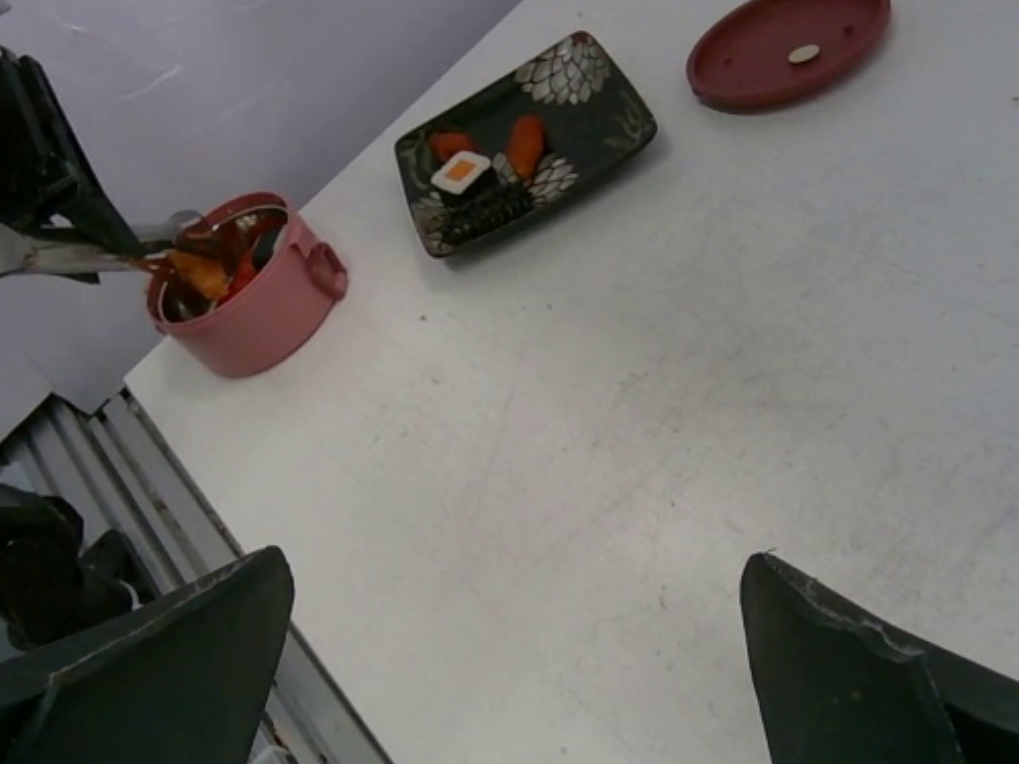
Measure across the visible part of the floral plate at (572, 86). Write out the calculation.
Real span ~ 19.4 cm
Edges: (413, 212), (628, 82)
Apparent span = sqrt((628 - 413)**2 + (212 - 82)**2) = 251 px
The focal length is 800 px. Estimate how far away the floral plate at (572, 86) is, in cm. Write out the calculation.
Distance from the camera = focal length * real span / apparent span = 800 * 19.4 / 251 = 61.8 cm
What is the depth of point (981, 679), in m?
0.090
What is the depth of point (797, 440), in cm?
42.2
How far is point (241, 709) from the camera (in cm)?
12.7
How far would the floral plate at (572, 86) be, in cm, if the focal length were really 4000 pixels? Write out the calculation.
Distance from the camera = focal length * real span / apparent span = 4000 * 19.4 / 251 = 309.2 cm
